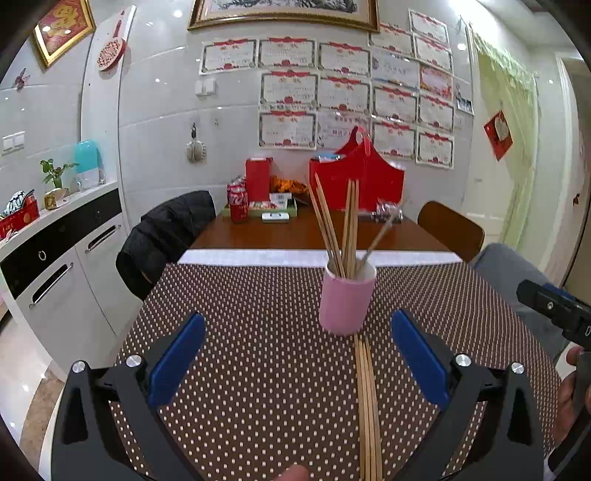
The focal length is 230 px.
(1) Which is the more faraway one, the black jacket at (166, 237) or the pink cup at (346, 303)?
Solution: The black jacket is further.
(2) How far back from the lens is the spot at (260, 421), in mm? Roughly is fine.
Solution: 215 millimeters or so.
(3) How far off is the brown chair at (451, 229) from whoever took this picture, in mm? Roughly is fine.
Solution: Roughly 837 millimeters from the viewpoint.
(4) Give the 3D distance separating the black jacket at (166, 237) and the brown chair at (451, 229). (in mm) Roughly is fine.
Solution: I get 1104 millimeters.
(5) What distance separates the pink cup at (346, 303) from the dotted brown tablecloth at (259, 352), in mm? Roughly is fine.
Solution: That's roughly 151 millimeters.
